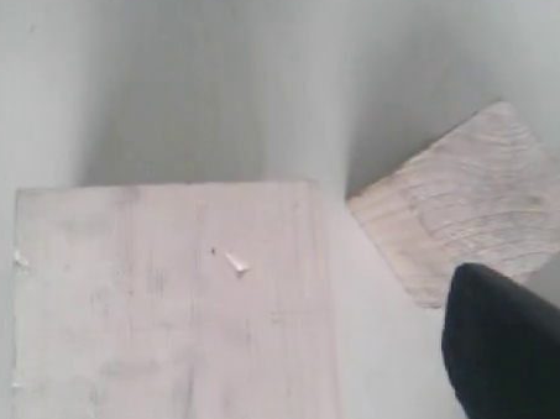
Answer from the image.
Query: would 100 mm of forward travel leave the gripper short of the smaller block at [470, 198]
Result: no
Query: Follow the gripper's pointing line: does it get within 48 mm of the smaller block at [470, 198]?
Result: no
